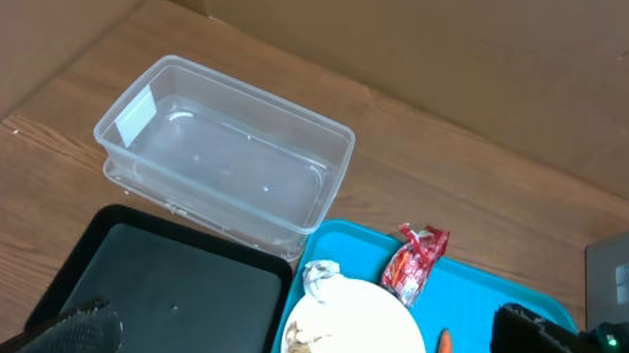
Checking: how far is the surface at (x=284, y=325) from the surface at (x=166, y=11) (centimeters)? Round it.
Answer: 66 cm
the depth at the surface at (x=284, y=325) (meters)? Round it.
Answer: 0.50 m
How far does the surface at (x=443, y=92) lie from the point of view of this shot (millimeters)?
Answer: 736 mm
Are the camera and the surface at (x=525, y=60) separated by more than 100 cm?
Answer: No
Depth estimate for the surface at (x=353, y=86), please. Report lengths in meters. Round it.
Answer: 0.78 m
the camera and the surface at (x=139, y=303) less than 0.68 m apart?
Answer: Yes
